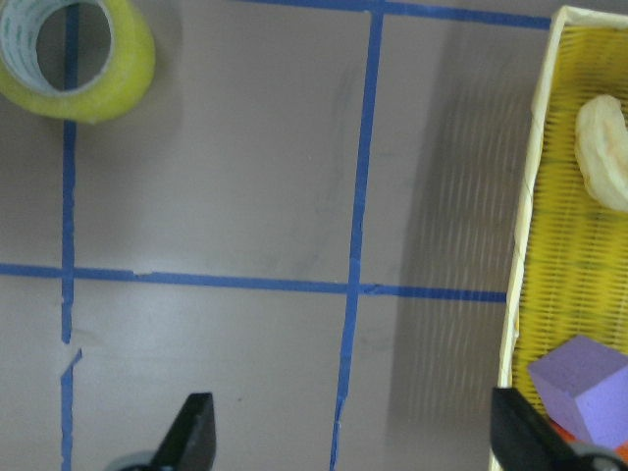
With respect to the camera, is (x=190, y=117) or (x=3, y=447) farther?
(x=3, y=447)

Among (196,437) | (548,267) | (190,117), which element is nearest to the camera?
(196,437)

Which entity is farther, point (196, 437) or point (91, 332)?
point (91, 332)

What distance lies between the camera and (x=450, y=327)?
0.408 meters

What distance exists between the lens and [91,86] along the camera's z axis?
0.319 metres

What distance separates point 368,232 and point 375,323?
0.269 feet

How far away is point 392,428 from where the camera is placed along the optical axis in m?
0.419

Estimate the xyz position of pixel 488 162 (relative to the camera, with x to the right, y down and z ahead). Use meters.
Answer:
(0.147, -0.064, 0.389)

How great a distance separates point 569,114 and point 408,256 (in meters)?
0.178

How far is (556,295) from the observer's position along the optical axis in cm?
40.0

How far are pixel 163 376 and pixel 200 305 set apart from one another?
7.3 cm

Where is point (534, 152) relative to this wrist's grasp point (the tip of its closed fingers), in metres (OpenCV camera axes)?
(0.144, -0.118, 0.163)

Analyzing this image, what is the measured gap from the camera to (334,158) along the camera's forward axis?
382 millimetres

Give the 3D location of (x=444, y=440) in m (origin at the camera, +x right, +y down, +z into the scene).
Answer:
(0.120, 0.189, 0.424)

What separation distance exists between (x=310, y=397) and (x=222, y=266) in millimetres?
143

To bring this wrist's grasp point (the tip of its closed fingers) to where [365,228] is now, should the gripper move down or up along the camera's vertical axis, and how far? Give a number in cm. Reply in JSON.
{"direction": "up", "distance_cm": 6.5}

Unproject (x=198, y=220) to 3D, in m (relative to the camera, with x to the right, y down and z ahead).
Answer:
(-0.098, -0.014, 0.384)

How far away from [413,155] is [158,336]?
0.883 feet

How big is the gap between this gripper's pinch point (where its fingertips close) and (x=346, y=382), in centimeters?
26.1

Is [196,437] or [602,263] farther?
[602,263]

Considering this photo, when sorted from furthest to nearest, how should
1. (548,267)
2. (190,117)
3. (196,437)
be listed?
(548,267)
(190,117)
(196,437)

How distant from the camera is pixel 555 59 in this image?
1.047 ft

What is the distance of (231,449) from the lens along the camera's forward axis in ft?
1.362

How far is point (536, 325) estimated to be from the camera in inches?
15.75

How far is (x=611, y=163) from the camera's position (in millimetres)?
346

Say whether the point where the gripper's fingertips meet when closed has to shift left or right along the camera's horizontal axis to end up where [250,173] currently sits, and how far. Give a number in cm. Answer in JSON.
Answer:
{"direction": "left", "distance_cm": 6.6}

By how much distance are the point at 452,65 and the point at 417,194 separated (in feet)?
0.360
